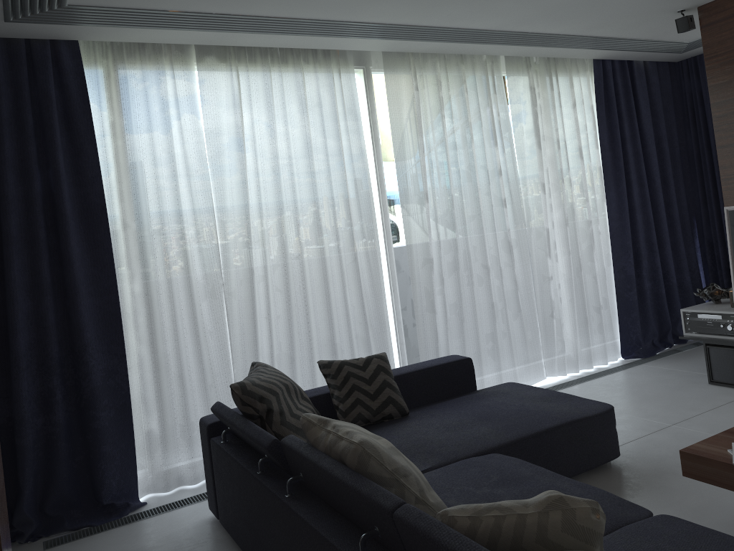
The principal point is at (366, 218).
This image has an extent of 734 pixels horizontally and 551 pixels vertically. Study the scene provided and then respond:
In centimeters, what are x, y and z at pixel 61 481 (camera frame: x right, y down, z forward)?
(-158, 136, 327)

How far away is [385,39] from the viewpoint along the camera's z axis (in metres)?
4.07

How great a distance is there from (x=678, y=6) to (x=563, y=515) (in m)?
3.76

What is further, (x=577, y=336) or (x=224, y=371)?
(x=577, y=336)

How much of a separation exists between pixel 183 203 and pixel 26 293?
965 mm

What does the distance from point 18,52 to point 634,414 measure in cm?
412

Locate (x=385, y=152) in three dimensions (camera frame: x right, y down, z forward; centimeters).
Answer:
(14, -49, 464)

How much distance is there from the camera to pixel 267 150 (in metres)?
4.02

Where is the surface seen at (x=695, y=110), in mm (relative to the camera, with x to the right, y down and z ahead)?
(3002, -986, 5783)

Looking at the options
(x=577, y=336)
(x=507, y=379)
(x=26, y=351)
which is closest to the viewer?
(x=26, y=351)

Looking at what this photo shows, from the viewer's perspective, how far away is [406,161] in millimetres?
4465

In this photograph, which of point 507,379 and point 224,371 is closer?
point 224,371

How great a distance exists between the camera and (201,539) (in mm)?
2949

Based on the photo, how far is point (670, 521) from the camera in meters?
2.01

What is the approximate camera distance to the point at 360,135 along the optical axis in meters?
4.34

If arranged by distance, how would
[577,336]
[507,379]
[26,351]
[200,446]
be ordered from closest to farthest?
[26,351] < [200,446] < [507,379] < [577,336]

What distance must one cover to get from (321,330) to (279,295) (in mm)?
374

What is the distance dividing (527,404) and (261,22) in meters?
2.52

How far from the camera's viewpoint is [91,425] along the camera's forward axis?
3.34 m

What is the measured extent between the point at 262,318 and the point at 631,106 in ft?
12.3

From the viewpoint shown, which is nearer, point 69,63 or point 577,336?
point 69,63

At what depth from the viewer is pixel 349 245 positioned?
166 inches

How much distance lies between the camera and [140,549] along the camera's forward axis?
9.61ft
